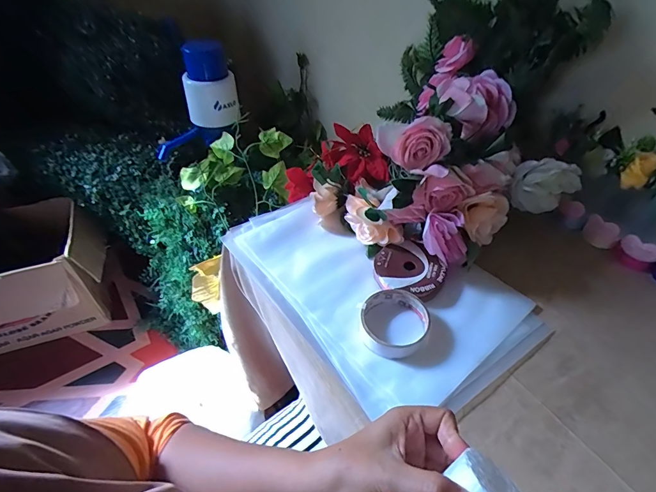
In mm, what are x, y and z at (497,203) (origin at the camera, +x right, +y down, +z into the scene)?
(219, -55, 481)

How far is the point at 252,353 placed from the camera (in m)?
0.728

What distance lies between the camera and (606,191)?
52.9cm

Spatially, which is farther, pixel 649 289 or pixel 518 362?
pixel 649 289

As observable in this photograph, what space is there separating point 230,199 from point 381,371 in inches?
25.98

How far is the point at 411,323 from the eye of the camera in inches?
18.10

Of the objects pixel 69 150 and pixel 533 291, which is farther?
pixel 69 150

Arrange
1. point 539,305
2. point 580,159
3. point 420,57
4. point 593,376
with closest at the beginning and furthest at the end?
point 593,376 → point 539,305 → point 580,159 → point 420,57

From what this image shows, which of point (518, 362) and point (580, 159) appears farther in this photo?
point (580, 159)

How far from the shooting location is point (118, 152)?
105.0 cm

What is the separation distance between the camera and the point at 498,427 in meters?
0.372

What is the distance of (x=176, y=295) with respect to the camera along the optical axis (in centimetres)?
100.0

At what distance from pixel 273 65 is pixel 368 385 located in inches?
43.05

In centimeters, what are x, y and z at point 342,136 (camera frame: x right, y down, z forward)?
(2.3, -17.3, 59.5)

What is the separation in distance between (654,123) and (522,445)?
443 mm

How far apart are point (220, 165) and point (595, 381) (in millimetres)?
771

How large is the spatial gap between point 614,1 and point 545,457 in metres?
0.542

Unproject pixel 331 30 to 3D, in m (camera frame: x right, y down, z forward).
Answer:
(0.011, -0.645, 1.130)

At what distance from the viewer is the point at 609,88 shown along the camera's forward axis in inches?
20.18

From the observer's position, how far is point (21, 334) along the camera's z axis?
103.6 cm

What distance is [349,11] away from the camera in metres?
1.113

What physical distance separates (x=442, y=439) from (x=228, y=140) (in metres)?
0.691

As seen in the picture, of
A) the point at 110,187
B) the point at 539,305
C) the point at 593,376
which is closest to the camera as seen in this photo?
the point at 593,376
